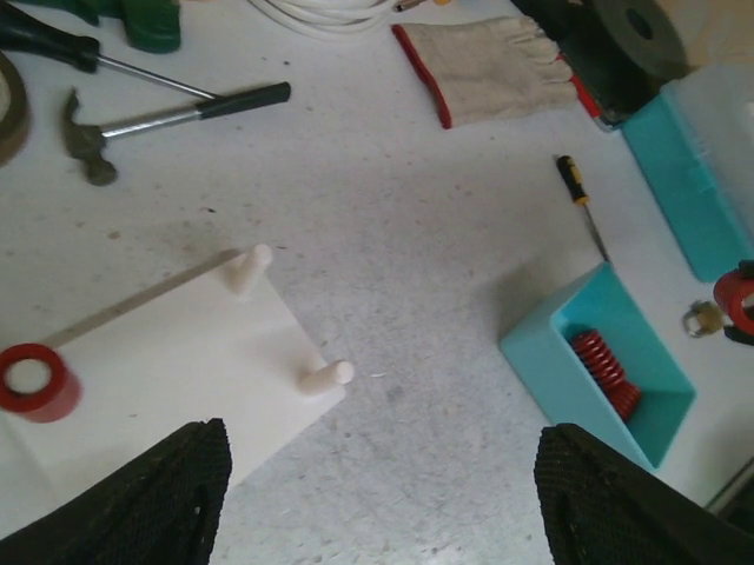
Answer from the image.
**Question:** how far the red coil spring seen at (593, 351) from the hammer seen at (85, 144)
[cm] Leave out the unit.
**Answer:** 43.2

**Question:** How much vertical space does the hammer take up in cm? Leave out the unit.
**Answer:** 1.8

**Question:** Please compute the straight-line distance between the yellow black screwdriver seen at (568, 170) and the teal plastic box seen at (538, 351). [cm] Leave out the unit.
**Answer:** 26.2

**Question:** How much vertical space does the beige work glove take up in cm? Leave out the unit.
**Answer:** 2.4

